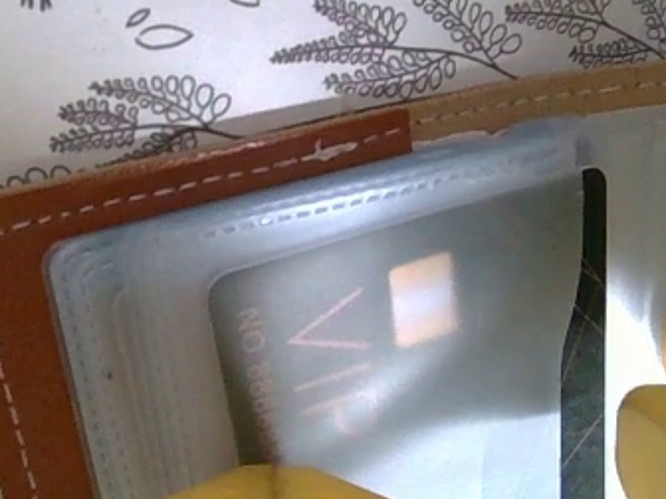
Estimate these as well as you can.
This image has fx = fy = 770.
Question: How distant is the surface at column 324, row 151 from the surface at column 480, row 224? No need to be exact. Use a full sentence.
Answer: The distance from the surface at column 480, row 224 to the surface at column 324, row 151 is 22 millimetres.

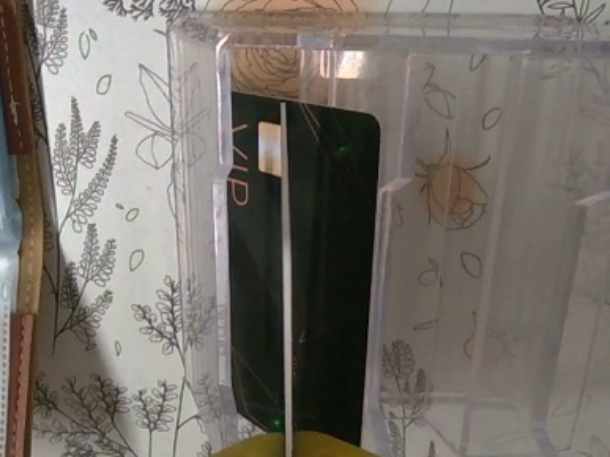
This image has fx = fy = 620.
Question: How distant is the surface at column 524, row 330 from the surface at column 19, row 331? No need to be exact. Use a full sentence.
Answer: The distance from the surface at column 19, row 331 to the surface at column 524, row 330 is 138 millimetres.

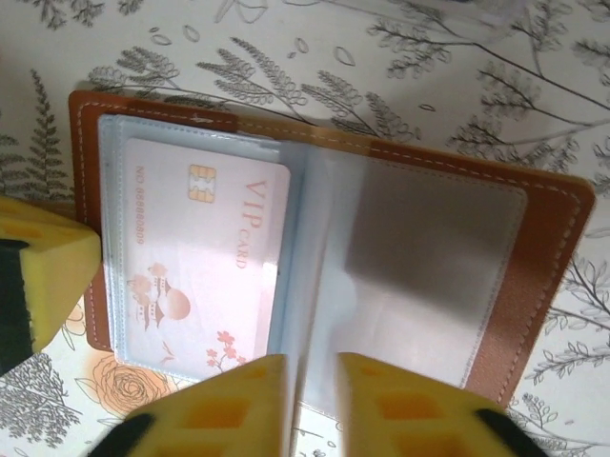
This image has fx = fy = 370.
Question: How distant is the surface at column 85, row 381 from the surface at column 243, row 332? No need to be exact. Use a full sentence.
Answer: The distance from the surface at column 243, row 332 to the surface at column 85, row 381 is 93 millimetres.

